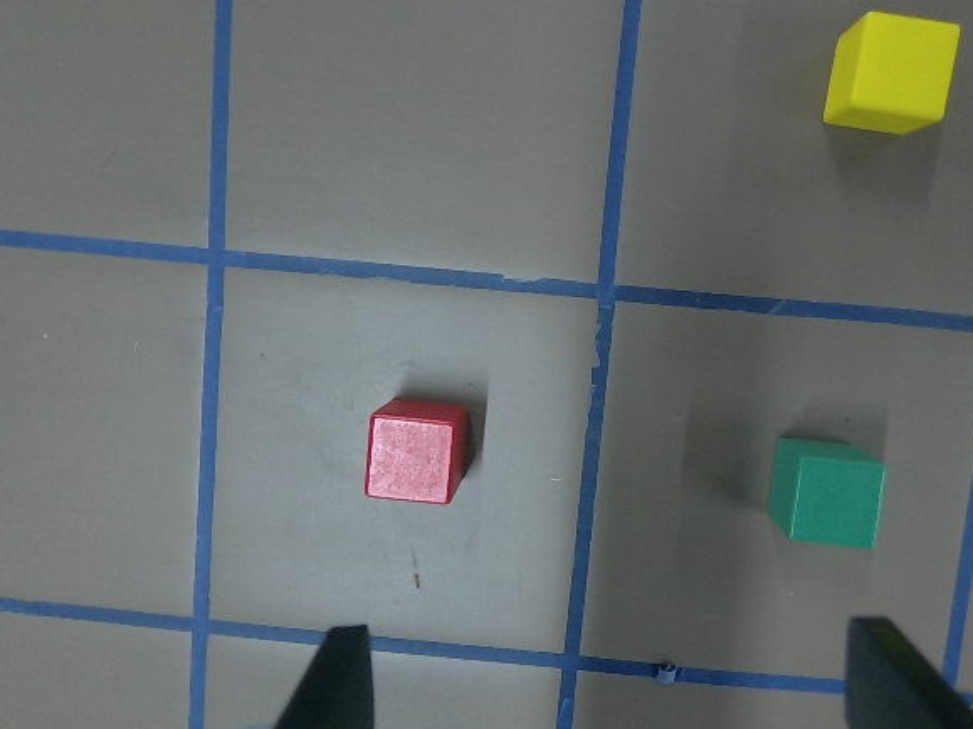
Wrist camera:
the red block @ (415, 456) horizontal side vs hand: Left.
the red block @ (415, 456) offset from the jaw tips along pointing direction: 27.0 cm.
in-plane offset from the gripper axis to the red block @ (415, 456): 8.5 cm to the left and 2.7 cm down.
